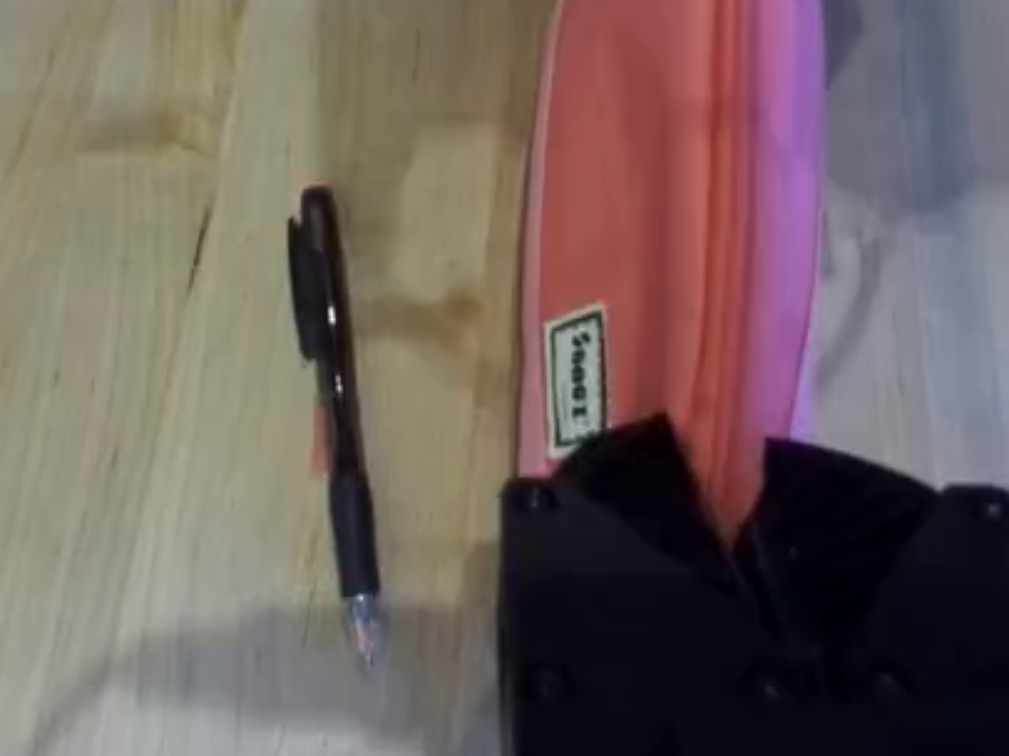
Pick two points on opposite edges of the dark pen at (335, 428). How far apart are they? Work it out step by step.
Real span: about 14.3 cm
Endpoints: (307, 191), (363, 665)
Span in pixels = sqrt((363 - 307)^2 + (665 - 191)^2) = 477 px
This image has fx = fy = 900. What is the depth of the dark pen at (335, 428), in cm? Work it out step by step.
Depth = focal length * real span / span in pixels = 900 * 14.3 / 477 = 27.0 cm
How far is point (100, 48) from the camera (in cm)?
31.1
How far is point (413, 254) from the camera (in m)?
0.287
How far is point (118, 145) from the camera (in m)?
0.298
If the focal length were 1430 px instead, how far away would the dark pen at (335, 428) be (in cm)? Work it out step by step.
Depth = focal length * real span / span in pixels = 1430 * 14.3 / 477 = 42.9 cm
